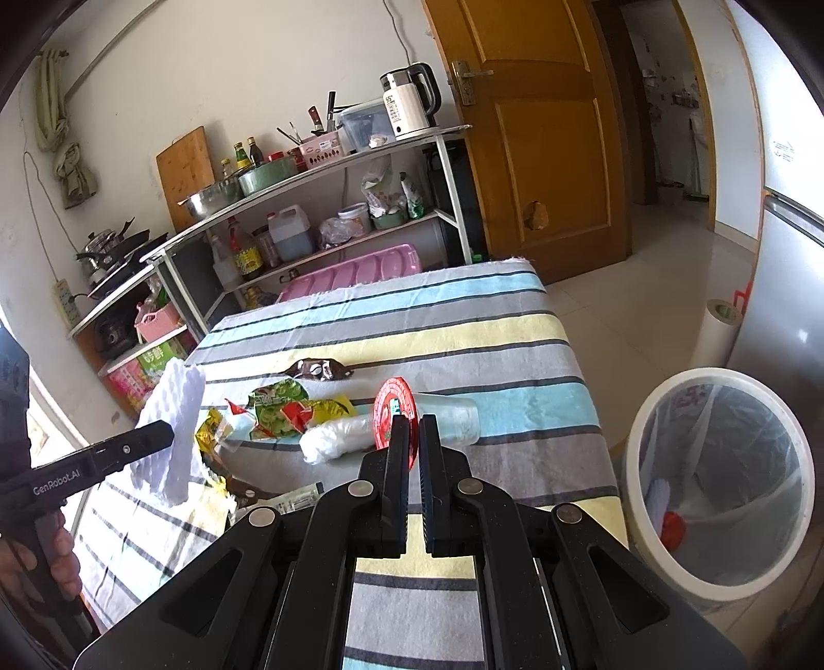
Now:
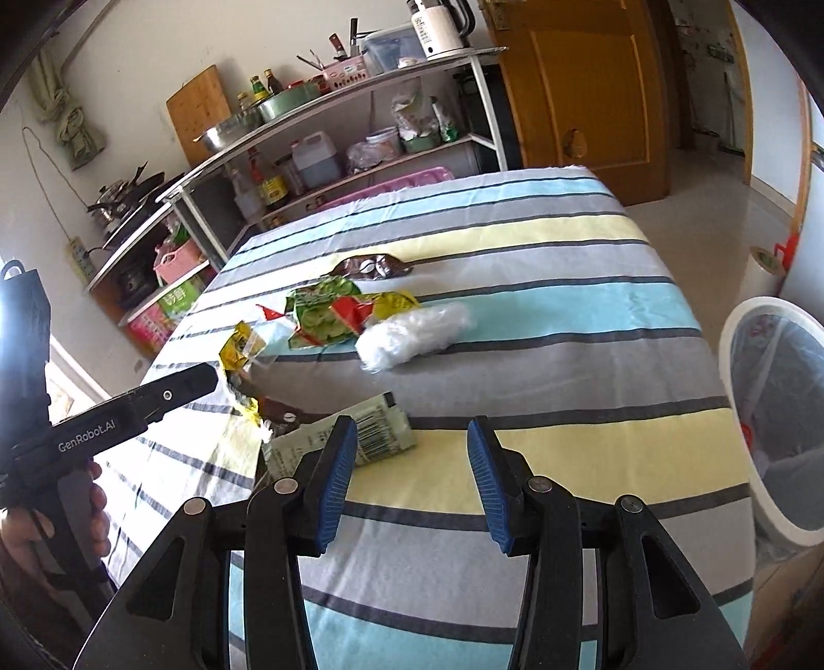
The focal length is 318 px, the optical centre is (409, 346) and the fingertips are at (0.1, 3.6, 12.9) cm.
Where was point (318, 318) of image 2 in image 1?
[272, 416]
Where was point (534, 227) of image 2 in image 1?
[460, 332]
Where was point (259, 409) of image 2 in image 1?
[227, 485]
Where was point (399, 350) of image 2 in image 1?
[330, 450]
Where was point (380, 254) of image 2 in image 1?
[326, 359]
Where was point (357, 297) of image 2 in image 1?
[302, 403]
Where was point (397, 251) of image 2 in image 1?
[342, 354]
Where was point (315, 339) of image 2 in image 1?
[271, 433]
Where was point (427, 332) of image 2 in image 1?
[351, 437]
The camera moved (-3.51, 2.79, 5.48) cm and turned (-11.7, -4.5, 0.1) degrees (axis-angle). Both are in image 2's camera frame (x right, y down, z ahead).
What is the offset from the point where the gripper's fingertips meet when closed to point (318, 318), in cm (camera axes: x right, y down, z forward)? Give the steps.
Same point in image 1: (272, 416)
Lens distortion: too large to triangulate
Depth by eye ≈ 22.5 cm
Right of the camera ≈ -6.7 cm
Down from the camera ≈ -2.0 cm
From the fingertips = (right, down, depth) − fingertips = (-6.7, -2.0, 22.5) − (0.1, 3.6, 12.9) = (-6.8, -5.6, 9.6) cm
If I closed now, would that point be between the fingertips? no
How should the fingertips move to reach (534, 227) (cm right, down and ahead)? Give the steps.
Same point in image 1: (460, 332)
Lens distortion: too large to triangulate
Depth by eye ≈ 25.8 cm
Right of the camera ≈ 11.3 cm
Down from the camera ≈ -10.8 cm
From the fingertips = (right, down, depth) − fingertips = (11.3, -10.8, 25.8) − (0.1, 3.6, 12.9) = (11.2, -14.4, 12.9) cm
If I closed now, would that point be between the fingertips? no
